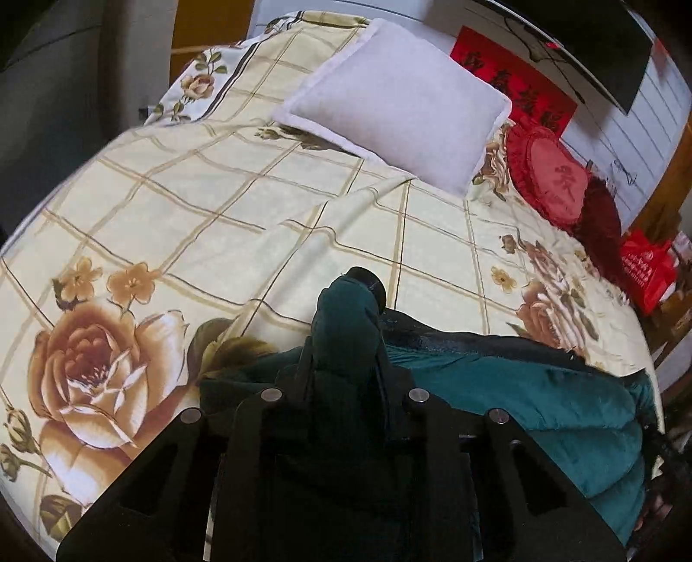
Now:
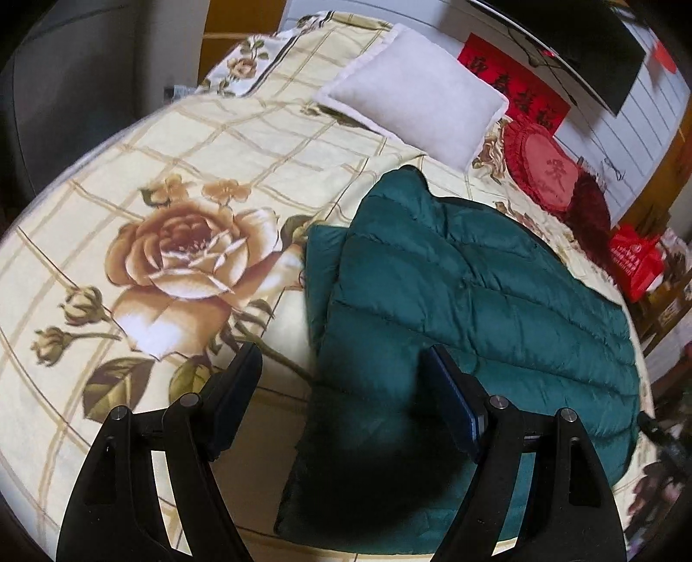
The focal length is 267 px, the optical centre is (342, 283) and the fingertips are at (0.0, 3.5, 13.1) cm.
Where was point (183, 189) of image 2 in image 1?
[88, 282]
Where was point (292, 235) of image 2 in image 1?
[202, 358]
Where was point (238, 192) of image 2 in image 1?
[140, 289]
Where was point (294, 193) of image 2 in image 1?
[212, 282]
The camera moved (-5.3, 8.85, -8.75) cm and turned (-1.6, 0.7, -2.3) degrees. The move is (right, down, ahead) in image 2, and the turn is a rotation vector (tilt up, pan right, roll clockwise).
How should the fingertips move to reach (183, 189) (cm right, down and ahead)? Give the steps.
In image 1: (88, 282)
Lens distortion: too large to triangulate
Estimated depth: about 24.2 cm
Right of the camera: about -17.4 cm
Down from the camera: about -10.3 cm
From the fingertips = (right, down, depth) - fingertips = (-17.4, -10.3, 24.2) - (0.0, 3.5, 13.1) = (-17.4, -13.8, 11.1) cm
Would closing now pinch that exact spot? no
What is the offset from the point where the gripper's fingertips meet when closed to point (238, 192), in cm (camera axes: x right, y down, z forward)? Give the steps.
In image 1: (140, 289)
Lens distortion: too large to triangulate
Estimated depth: about 26.2 cm
Right of the camera: about -11.2 cm
Down from the camera: about -9.9 cm
From the fingertips = (right, down, depth) - fingertips = (-11.2, -9.9, 26.2) - (0.0, 3.5, 13.1) = (-11.2, -13.4, 13.1) cm
Would closing now pinch that exact spot? no
